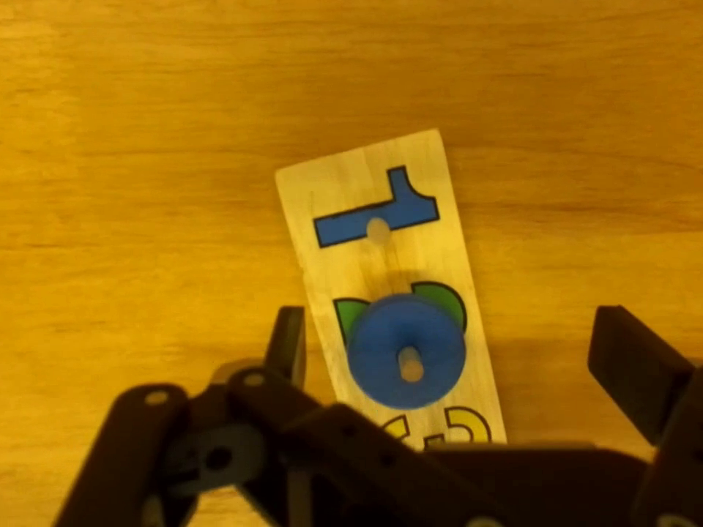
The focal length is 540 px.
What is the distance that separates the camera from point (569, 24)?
0.171 m

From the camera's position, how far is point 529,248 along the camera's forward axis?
0.185m

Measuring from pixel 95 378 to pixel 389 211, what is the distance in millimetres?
121

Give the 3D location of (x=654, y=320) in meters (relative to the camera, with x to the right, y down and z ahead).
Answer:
(0.107, 0.020, 0.189)

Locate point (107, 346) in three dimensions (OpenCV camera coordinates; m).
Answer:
(-0.087, 0.030, 0.193)

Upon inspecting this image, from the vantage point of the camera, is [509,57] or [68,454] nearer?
[509,57]

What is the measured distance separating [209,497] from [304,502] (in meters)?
0.125

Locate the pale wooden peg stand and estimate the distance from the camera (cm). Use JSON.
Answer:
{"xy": [354, 179], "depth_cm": 17.9}

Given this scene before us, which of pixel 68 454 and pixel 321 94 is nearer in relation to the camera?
pixel 321 94

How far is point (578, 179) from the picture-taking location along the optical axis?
180 mm

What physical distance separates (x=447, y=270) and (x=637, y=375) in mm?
67

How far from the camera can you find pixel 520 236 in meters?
0.184

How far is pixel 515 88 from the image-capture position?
0.175 m

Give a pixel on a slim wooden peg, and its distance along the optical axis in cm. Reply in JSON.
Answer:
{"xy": [410, 367], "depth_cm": 17.2}

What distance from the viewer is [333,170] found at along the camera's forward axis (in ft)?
0.586

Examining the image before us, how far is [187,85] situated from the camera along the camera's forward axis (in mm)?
176

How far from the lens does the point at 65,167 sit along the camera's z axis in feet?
0.594

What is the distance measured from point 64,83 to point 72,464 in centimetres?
13.7

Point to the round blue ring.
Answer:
[375,355]
